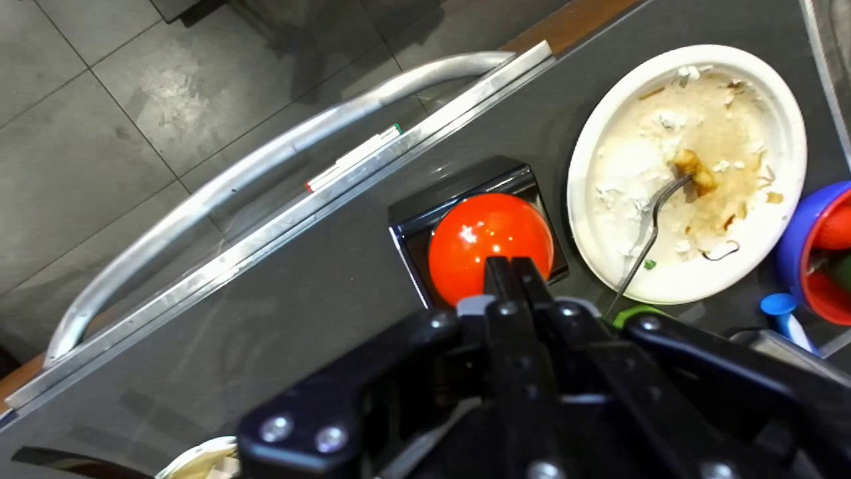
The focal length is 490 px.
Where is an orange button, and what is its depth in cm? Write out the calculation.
Pixel: (475, 233)
Edges: (428, 261), (548, 227)
Size in pixels = √((548 − 428)² + (261 − 227)²) = 125 px
Real size ≈ 8.6 cm
Depth = focal length × real size / size in pixels = 490 × 8.6 / 125 = 33.7 cm
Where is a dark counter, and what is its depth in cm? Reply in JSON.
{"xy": [319, 320], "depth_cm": 42.5}
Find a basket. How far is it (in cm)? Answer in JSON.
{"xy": [197, 452], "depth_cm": 38.5}
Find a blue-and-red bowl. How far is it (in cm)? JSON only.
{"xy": [792, 239], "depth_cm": 43.8}
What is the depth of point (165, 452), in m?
0.433
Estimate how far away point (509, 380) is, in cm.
9.2
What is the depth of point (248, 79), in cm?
113.8
